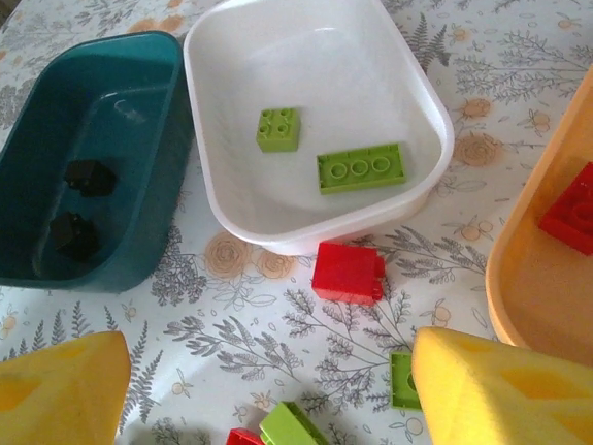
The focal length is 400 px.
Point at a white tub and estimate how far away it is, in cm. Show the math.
Location: (233, 218)
Opposite edges: (200, 159), (417, 64)
Apparent size = sqrt((417 - 200)^2 + (159 - 64)^2) = 237 px
Physical size ≈ 16.3 cm
Depth = focal length * physical size / apparent size = 400 * 16.3 / 237 = 27.5 cm
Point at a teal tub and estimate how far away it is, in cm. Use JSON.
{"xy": [155, 198], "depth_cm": 30.7}
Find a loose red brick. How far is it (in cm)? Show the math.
Location: (348, 273)
Opposite edges: (314, 269), (383, 278)
Apparent size = sqrt((383 - 314)^2 + (278 - 269)^2) = 70 px
Physical size ≈ 4.9 cm
Depth = focal length * physical size / apparent size = 400 * 4.9 / 70 = 28.0 cm
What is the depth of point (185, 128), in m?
0.357
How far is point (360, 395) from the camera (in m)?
0.253
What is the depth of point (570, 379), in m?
0.067
